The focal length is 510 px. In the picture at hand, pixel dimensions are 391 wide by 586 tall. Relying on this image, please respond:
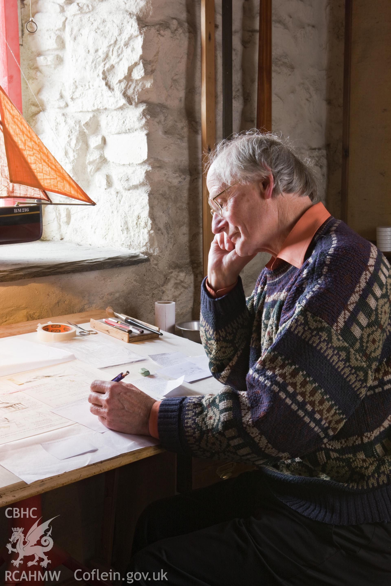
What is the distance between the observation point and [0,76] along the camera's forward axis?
2490 mm

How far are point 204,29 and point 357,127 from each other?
1084 millimetres

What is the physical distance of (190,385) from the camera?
1.35 m

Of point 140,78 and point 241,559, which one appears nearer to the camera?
point 241,559

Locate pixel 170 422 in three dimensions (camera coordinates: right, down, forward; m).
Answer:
(-0.05, 0.27, 1.06)

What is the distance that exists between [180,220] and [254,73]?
2.71 feet

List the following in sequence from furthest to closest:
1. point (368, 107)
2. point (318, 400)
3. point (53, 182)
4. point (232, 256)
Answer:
point (368, 107) > point (53, 182) > point (232, 256) > point (318, 400)

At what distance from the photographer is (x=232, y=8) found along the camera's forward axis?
2318 mm

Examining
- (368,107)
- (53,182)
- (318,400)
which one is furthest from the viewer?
(368,107)

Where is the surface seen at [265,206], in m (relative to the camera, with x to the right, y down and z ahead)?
(0.16, -0.20, 1.18)

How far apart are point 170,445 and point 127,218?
1446 millimetres

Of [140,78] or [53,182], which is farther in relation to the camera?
[140,78]

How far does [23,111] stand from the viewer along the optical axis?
2549 millimetres

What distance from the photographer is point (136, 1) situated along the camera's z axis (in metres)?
2.09

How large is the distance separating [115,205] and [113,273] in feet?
1.20

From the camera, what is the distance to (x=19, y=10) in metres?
2.46

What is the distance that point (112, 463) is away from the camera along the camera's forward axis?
95cm

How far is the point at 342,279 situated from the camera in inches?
38.6

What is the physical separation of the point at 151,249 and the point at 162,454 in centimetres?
98

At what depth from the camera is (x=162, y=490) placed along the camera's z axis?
5.15ft

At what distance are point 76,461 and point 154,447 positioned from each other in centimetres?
17

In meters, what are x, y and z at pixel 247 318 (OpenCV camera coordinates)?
(0.14, 0.07, 1.35)

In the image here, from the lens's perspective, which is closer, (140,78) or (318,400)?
(318,400)
